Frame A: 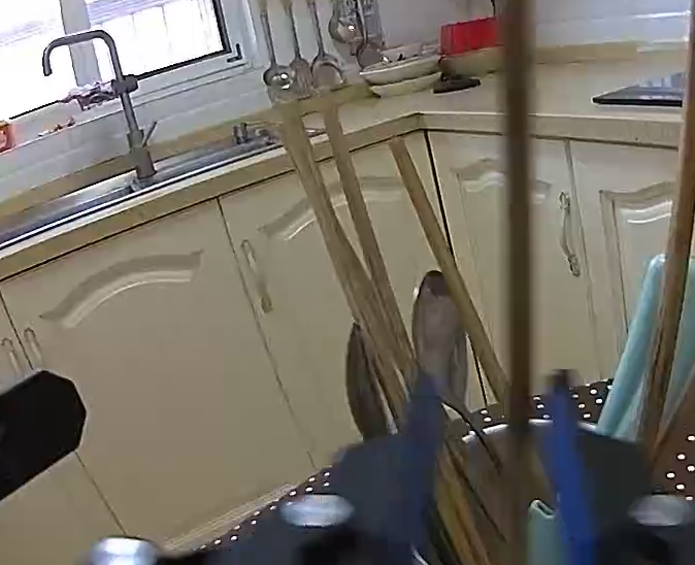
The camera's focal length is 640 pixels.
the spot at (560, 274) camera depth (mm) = 988
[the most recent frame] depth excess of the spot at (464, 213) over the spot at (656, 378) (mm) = 1041
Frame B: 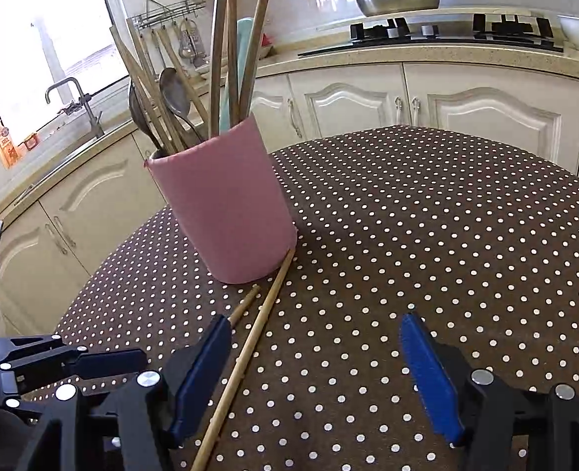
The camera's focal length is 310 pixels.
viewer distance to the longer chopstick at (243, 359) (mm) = 165
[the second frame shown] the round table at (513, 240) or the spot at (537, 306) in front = spot at (537, 306)
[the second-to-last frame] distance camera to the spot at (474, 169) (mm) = 1091
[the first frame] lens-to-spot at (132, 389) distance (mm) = 1066
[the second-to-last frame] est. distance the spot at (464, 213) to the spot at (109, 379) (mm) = 719
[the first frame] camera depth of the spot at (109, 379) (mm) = 1046
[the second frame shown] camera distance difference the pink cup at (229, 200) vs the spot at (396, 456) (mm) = 86
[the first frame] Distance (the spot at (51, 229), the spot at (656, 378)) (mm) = 1083
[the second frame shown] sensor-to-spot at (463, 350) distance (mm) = 128
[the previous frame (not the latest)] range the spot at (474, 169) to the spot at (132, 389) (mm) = 719
